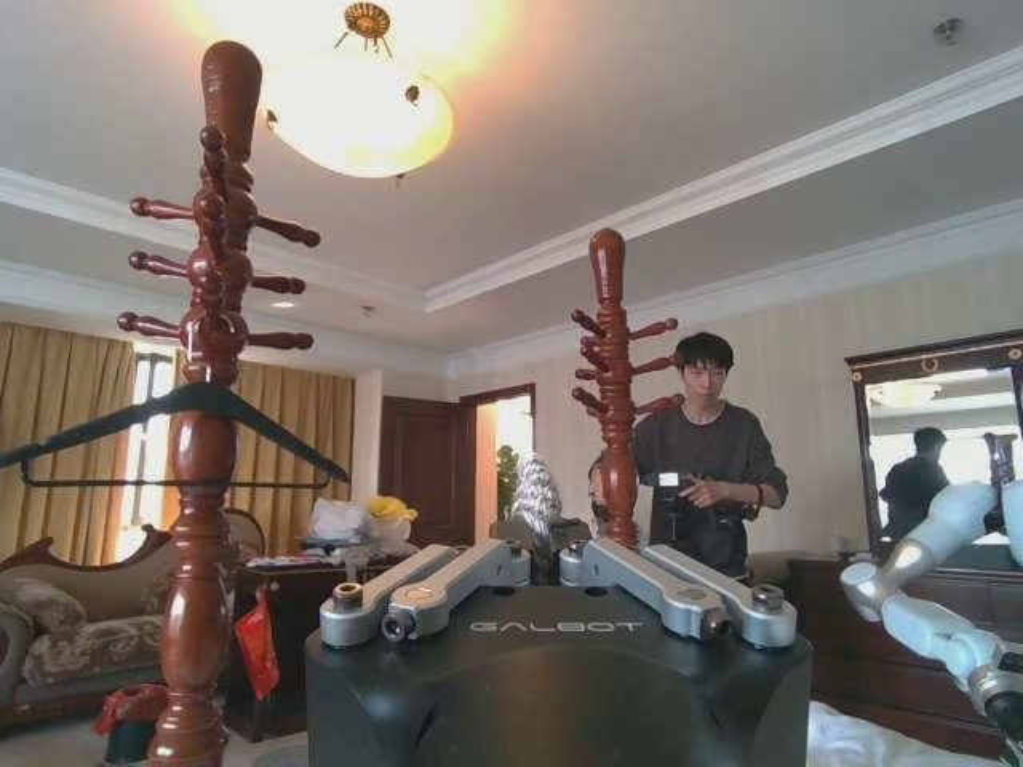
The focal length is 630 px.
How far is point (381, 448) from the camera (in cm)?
517.7
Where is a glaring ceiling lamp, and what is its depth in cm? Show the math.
Pixel: (360, 104)
Edges: (317, 56), (409, 170)
Size in pixels = sqrt((409 - 317)^2 + (170 - 56)^2) = 146 px
Physical size: about 44.5 cm
Depth = focal length * physical size / size in pixels = 630 * 44.5 / 146 = 192.0 cm
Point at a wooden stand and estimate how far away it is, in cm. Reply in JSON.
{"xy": [200, 481], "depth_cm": 81.3}
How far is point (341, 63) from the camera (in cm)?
163.5
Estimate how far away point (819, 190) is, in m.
2.773
